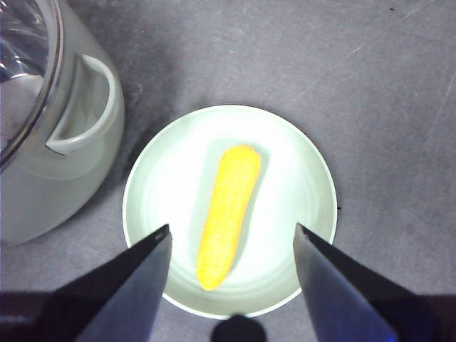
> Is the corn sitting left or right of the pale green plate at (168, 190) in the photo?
right
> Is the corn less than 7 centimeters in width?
yep
